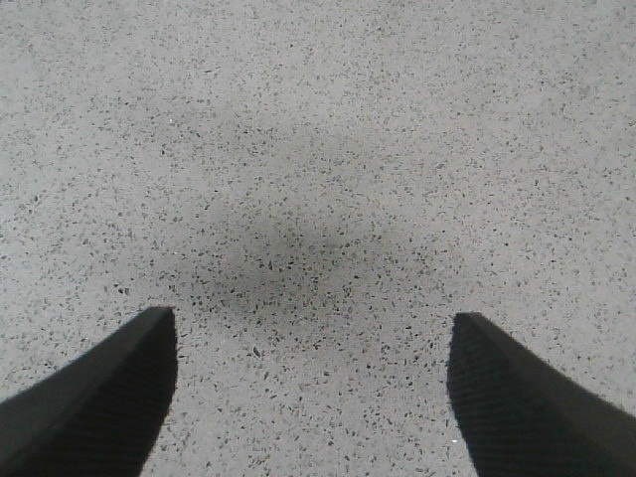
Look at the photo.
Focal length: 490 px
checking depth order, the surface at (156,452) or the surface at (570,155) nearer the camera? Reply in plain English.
The surface at (156,452) sits closer.
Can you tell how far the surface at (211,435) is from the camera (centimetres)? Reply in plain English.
I'd say 25.5 cm.
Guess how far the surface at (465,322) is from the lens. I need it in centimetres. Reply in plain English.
I'd say 10.8 cm.
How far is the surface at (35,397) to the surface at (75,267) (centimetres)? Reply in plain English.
Looks like 23.3 cm.
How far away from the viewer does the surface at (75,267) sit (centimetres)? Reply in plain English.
Estimated at 28.7 cm.
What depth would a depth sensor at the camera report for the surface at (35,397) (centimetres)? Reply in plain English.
Its depth is about 7.5 cm.
